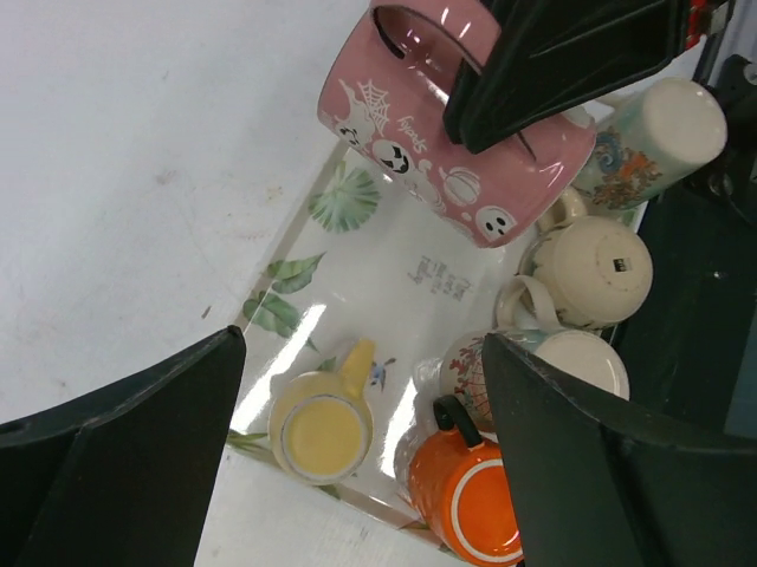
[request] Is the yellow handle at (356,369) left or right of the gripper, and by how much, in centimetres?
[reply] 1.0 centimetres to the left
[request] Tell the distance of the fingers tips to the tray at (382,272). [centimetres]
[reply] 28.1 centimetres
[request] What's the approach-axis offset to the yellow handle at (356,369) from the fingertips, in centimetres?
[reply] 8.7 centimetres
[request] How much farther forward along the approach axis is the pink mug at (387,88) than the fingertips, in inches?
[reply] 4.2 inches
